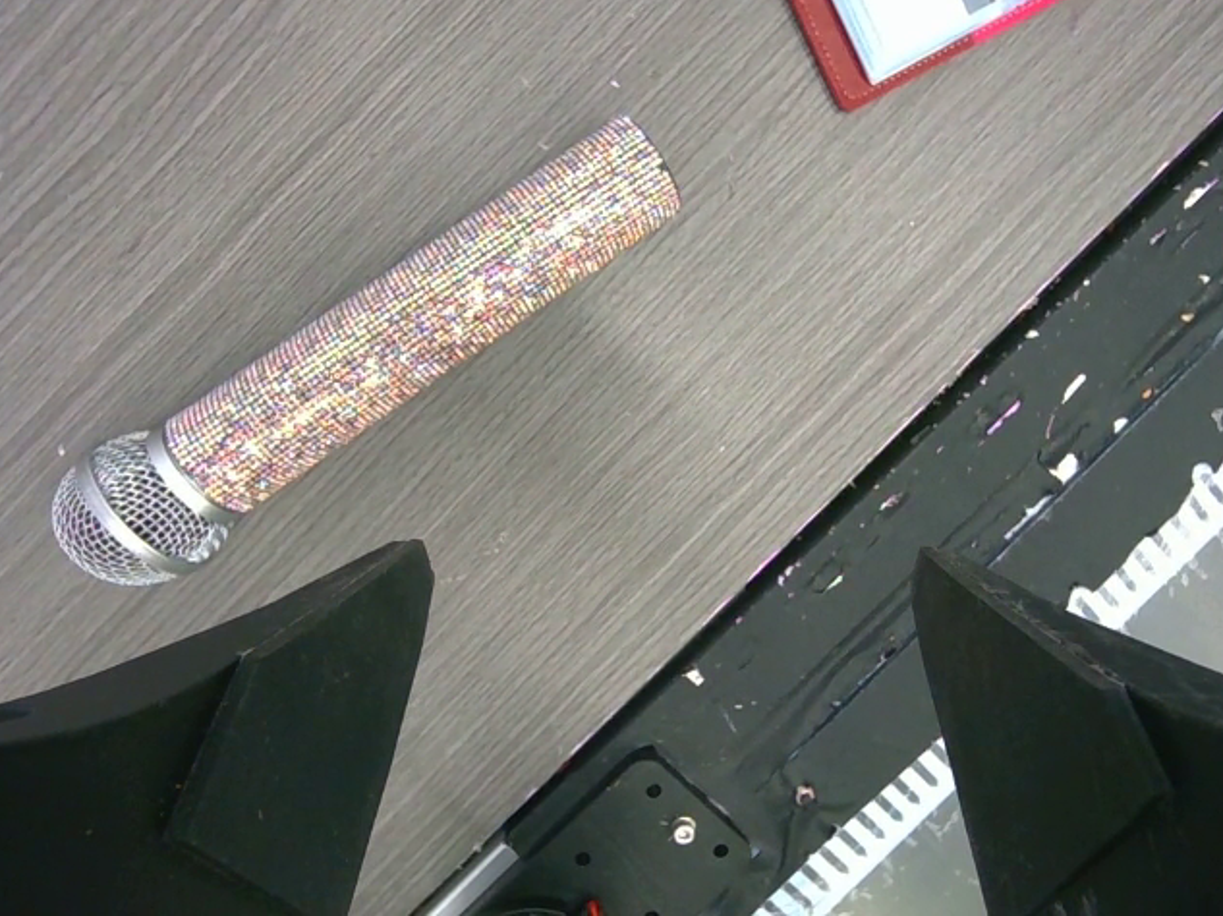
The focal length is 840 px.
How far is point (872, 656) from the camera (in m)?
0.35
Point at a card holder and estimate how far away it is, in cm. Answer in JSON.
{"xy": [920, 29], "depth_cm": 30.9}
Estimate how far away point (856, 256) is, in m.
0.33
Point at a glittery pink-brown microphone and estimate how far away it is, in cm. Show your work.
Location: (387, 346)
Endpoints: (70, 556), (669, 176)
Apparent size = √((669 − 70)² + (556 − 176)²) = 709 px
Actual size ≈ 22.4 cm
Depth = focal length × actual size ÷ apparent size = 840 × 22.4 ÷ 709 = 26.5 cm
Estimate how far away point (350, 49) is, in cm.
29.0
